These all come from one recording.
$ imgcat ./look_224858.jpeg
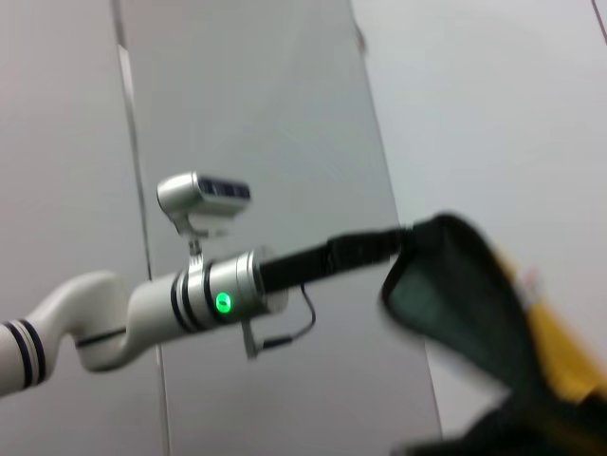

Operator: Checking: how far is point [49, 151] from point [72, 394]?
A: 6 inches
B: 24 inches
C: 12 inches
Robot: C
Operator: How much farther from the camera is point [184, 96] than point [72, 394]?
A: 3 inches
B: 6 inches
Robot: B
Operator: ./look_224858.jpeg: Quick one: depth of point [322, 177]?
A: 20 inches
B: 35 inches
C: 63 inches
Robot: B
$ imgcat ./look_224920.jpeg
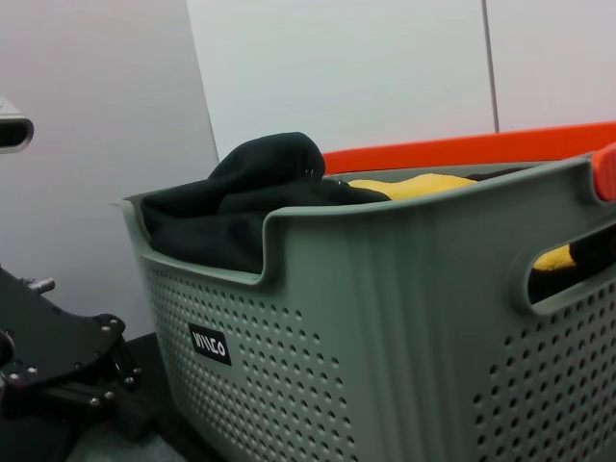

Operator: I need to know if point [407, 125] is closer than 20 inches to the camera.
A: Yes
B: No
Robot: B
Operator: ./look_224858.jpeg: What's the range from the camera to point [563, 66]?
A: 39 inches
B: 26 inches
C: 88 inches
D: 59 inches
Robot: B
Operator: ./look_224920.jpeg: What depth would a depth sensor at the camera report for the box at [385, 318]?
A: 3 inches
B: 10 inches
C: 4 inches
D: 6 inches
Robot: B
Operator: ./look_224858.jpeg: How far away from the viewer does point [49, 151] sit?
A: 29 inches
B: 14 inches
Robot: A
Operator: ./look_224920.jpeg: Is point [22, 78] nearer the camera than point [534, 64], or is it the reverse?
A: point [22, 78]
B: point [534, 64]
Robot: B
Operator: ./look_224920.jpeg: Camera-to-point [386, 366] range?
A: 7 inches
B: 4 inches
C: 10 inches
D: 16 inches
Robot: C
